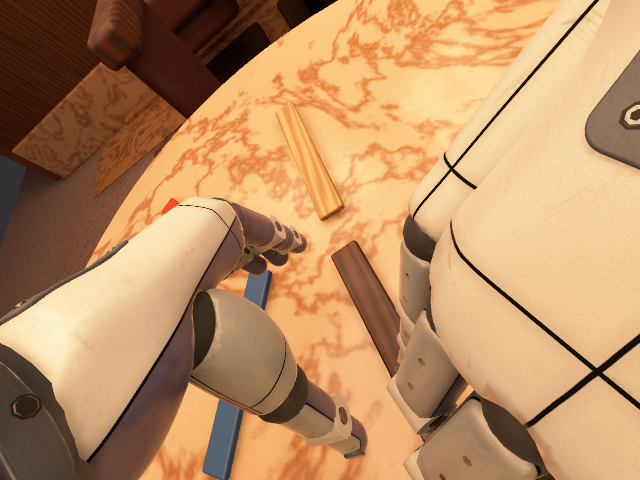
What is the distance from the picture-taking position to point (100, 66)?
2606mm

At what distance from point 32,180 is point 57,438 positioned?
5.04 metres

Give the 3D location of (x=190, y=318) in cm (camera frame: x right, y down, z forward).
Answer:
(-3.4, 2.1, 8.6)

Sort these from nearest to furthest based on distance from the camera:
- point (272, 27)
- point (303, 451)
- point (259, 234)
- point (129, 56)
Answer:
point (259, 234), point (303, 451), point (129, 56), point (272, 27)

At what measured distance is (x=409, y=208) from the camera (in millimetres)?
77

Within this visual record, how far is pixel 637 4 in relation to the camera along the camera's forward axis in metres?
0.04

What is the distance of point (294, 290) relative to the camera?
1.257 feet

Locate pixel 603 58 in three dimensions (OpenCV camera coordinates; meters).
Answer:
(0.038, -0.025, 0.044)

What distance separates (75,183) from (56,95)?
77.3 cm

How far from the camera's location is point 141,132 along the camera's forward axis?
2.74m

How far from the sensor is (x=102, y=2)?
33.96 inches

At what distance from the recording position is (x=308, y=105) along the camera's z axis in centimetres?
51.1

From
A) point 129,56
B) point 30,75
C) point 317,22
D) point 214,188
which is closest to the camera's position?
point 214,188

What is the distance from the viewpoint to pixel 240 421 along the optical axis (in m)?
0.35

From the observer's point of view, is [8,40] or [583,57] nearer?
[583,57]

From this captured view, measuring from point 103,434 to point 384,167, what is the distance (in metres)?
0.37

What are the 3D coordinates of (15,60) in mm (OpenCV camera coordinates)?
(-2263, -1334, 2431)

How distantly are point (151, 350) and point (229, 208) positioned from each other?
7.2cm

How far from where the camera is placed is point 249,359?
0.318ft

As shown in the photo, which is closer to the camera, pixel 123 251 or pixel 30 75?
pixel 123 251

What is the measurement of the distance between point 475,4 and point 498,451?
527mm

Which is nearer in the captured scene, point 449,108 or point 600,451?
point 600,451

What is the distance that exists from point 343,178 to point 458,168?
35.6cm
